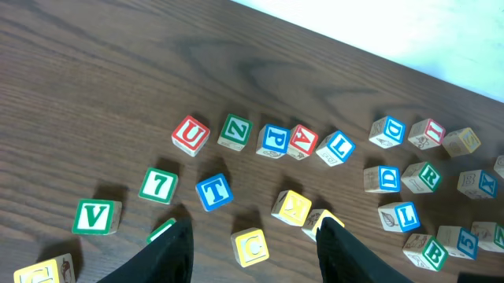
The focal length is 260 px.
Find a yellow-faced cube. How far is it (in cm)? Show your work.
Position in the image: (293, 204)
Opposite edges: (276, 201), (306, 215)
Span in the image = √((306 − 276)² + (215 − 201)²) = 33 px
Real span ≈ 3.6 cm
Depth = focal length × real span / span in the image = 260 × 3.6 / 33 = 28.4 cm
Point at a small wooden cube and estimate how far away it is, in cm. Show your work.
Position in the image: (247, 240)
Opposite edges: (244, 229), (254, 263)
Span in the image = √((254 − 244)² + (263 − 229)²) = 35 px
Real span ≈ 3.4 cm
Depth = focal length × real span / span in the image = 260 × 3.4 / 35 = 25.3 cm
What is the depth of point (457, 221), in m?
0.36
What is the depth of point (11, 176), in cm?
24.8
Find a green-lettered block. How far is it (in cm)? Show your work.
Position in the image: (98, 212)
Opposite edges: (95, 233), (98, 200)
Span in the image = √((98 − 95)² + (233 − 200)²) = 33 px
Real span ≈ 3.0 cm
Depth = focal length × real span / span in the image = 260 × 3.0 / 33 = 23.6 cm
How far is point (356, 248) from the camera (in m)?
0.07
